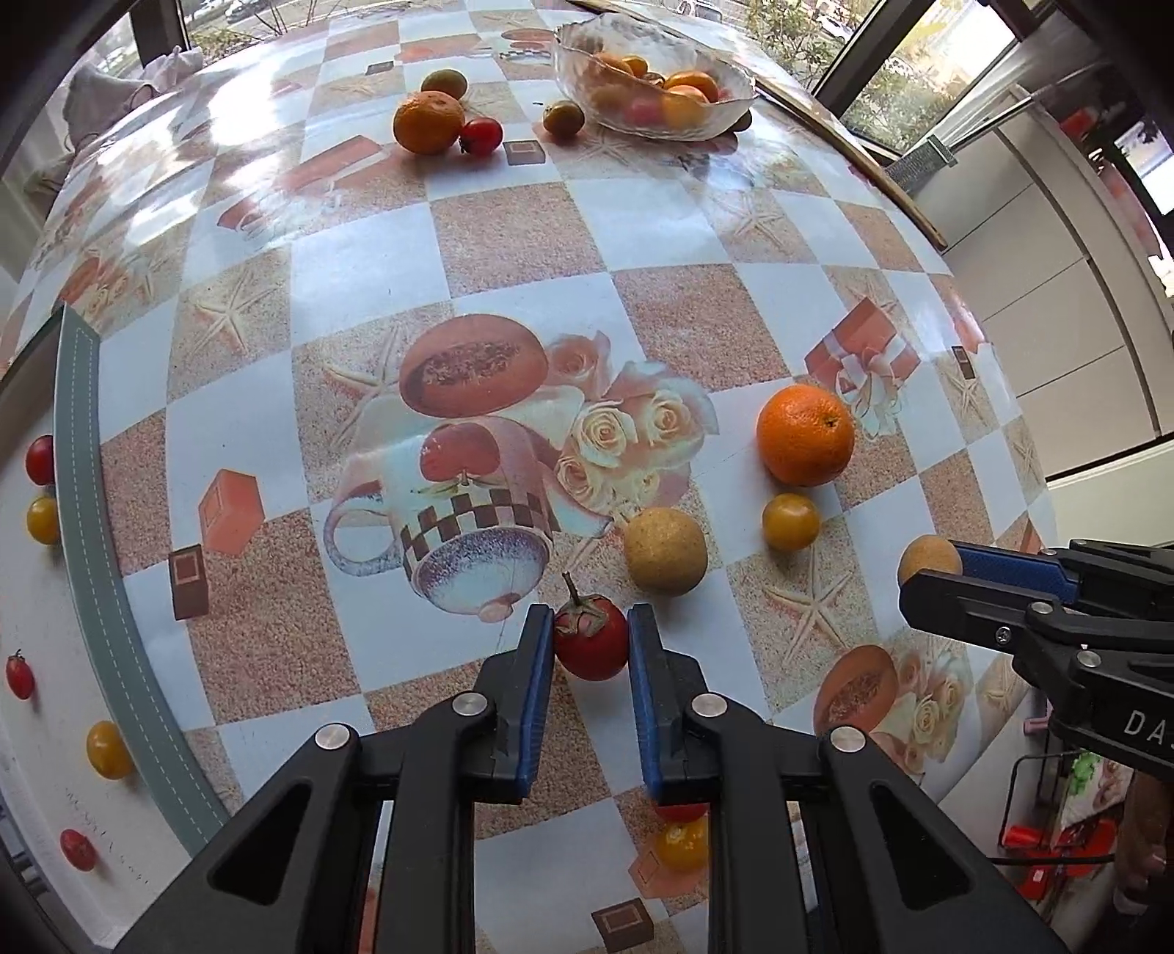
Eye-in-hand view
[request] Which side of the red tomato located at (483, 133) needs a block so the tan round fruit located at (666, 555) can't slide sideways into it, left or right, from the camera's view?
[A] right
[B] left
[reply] [A]
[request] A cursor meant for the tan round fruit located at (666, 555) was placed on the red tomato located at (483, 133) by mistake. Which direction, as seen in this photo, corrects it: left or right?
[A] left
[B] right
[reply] [B]
